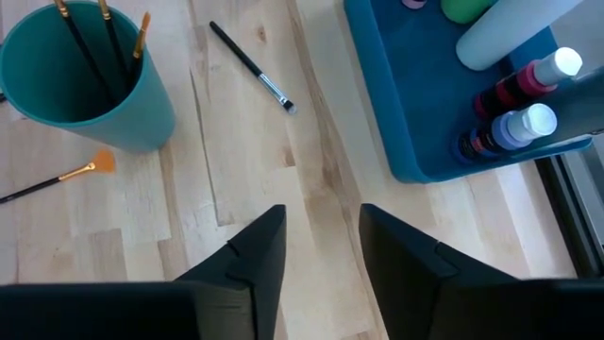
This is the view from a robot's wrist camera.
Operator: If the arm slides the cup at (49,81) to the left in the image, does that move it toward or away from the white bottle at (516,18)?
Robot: Away from.
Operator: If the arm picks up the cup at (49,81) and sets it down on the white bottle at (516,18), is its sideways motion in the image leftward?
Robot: No.
